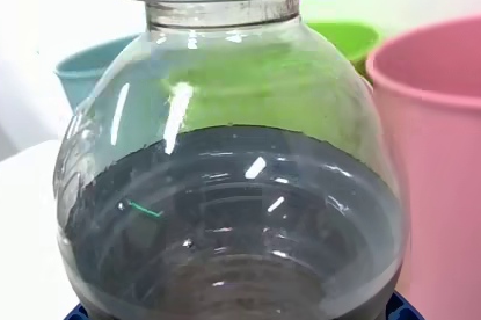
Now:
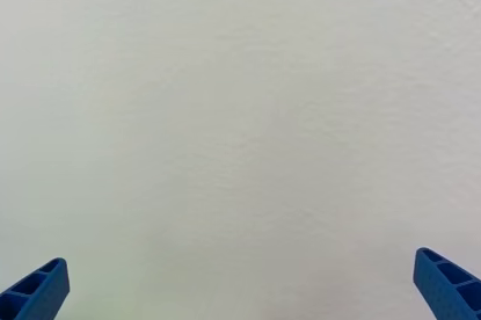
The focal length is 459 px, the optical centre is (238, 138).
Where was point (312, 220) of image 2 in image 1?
out of view
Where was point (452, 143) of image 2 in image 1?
out of view
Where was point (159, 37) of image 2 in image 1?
out of view
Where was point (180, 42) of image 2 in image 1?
out of view
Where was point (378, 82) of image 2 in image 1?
out of view
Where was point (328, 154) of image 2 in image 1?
out of view
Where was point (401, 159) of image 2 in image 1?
out of view
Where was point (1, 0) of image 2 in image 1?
out of view
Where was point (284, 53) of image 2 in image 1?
out of view
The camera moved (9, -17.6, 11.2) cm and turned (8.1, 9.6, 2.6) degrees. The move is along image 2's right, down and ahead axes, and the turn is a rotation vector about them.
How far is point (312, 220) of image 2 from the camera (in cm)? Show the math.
Match in image 1: out of view, so can't triangulate
Depth ≈ 20.5 cm
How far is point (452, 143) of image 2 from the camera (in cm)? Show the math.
Match in image 1: out of view, so can't triangulate
Depth ≈ 16.6 cm
